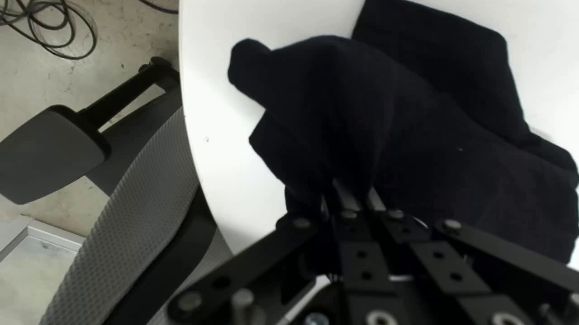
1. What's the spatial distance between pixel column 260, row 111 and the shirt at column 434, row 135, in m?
0.136 m.
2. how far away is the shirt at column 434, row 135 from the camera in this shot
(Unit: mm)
225 mm.
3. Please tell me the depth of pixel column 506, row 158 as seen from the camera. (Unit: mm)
234 mm.
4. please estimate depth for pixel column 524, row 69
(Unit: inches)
9.0 in.
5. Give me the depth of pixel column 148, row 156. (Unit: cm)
40.9 cm.
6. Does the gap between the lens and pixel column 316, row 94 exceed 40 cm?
No.
